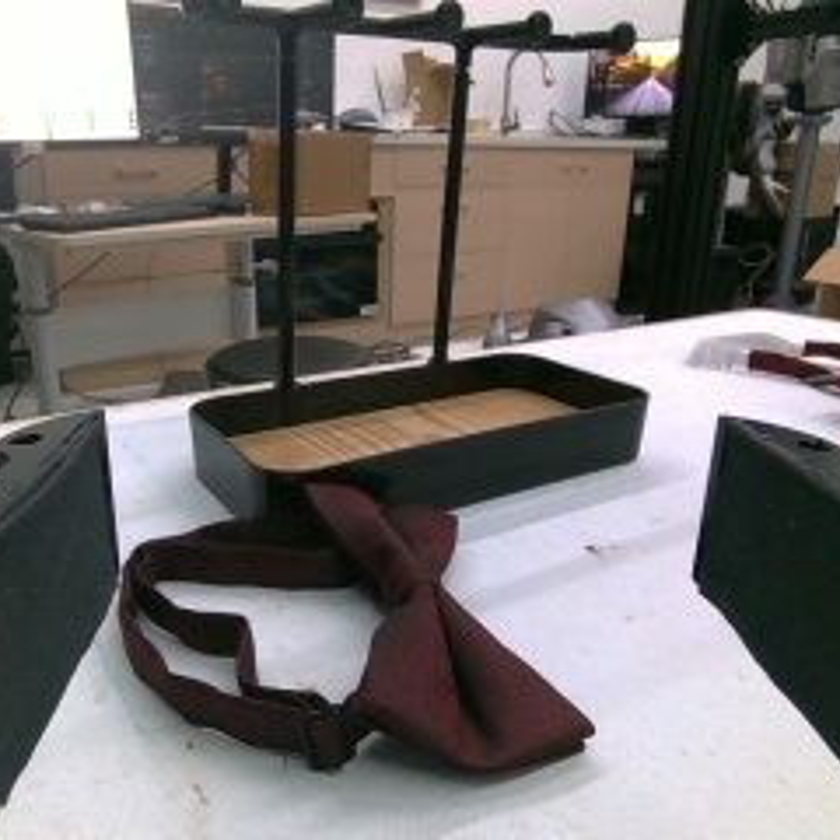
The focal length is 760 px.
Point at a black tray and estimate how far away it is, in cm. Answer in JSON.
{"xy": [460, 470], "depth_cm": 30.2}
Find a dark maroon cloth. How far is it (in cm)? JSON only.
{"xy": [449, 691], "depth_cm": 18.2}
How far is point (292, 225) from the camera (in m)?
0.345
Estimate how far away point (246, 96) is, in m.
1.907
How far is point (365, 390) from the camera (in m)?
0.387
